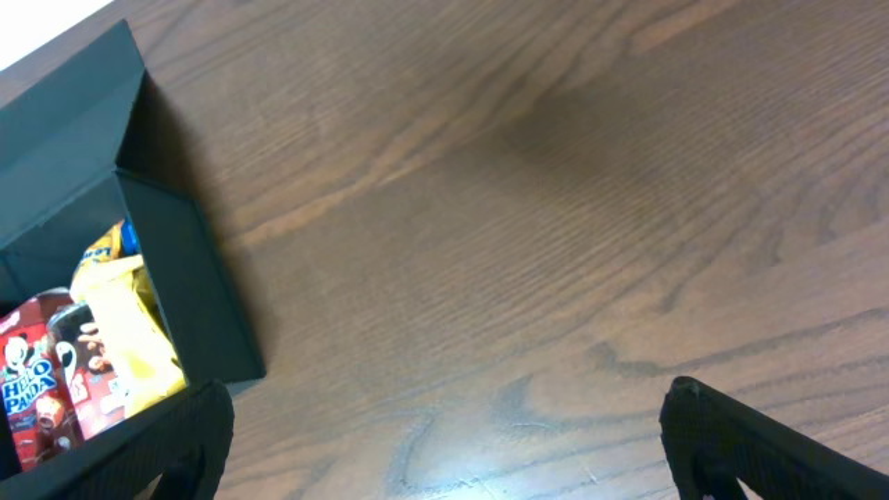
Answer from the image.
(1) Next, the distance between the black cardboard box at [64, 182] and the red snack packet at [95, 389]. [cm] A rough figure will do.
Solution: approx. 17 centimeters
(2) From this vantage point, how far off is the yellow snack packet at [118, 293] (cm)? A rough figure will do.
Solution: approx. 32 centimeters
